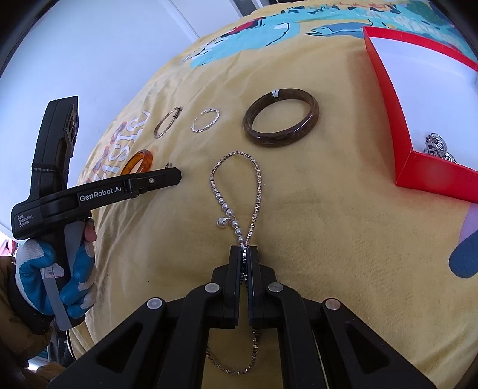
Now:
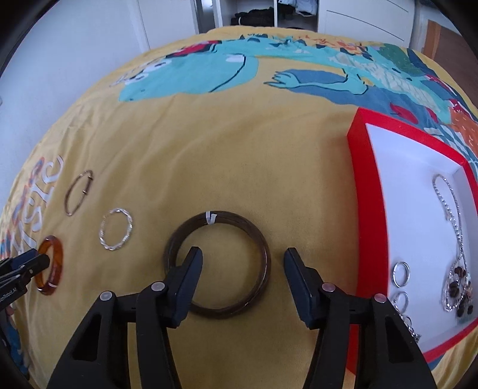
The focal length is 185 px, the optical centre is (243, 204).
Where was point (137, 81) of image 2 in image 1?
[203, 55]
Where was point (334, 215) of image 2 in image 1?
[360, 83]
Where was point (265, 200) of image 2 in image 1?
[311, 81]
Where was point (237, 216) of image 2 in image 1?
[294, 88]
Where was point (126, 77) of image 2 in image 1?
[191, 56]
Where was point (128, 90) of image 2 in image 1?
[197, 61]
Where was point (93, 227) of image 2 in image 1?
[185, 126]
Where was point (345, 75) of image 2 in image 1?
[370, 23]
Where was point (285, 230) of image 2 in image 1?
[327, 91]
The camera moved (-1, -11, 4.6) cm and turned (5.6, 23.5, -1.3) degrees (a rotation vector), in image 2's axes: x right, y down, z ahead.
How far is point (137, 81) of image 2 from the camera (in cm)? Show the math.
In image 1: (203, 55)
Lens distortion: too large to triangulate
Estimated depth ≈ 31.9 cm
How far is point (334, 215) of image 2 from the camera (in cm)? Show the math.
In image 1: (360, 83)
Lens distortion: too large to triangulate
Estimated depth ≈ 12.4 cm
